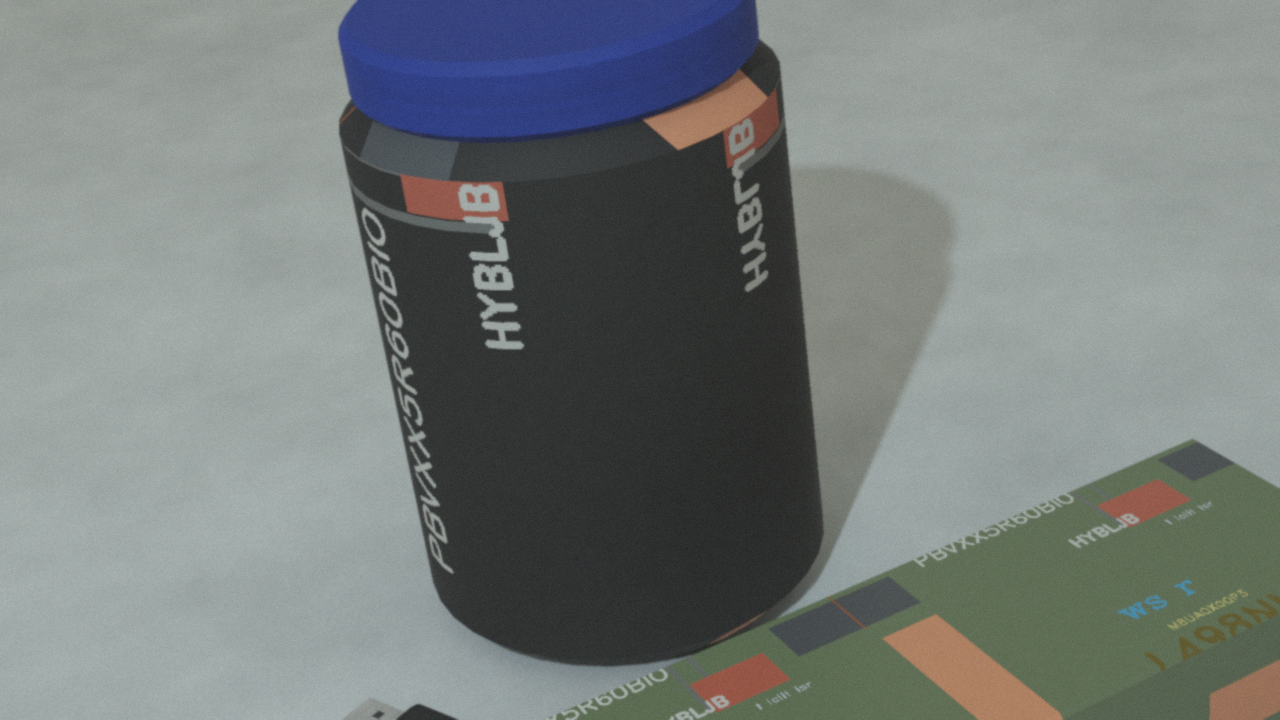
**Question:** Distance from camera: which is greater, the jar at [588, 313] or point [1089, 129]? Reply in plain English.
**Answer:** Point [1089, 129], by depth.

**Question:** Where along the depth axis is point [567, 674], counting from the camera, in cm? Reply in plain English.
**Answer:** The camera is 39.6 centimeters from point [567, 674].

**Question:** Guess how far point [527, 76] is from the lens. I need it in cm. Reply in plain English.
**Answer:** Estimated at 33.5 centimeters.

**Question:** Does the gap between the lens and point [493, 381] exceed 20 centimeters?
**Answer:** Yes

**Question:** how far away is point [201, 318] from the camera in this shot
I need it in cm. Reply in plain English.
**Answer:** I'd say 56.3 centimeters.

**Question:** how far is point [542, 572] from the jar at [588, 313] in real life
I need it in cm. Reply in plain English.
**Answer:** Straight line: 5.8 centimeters.

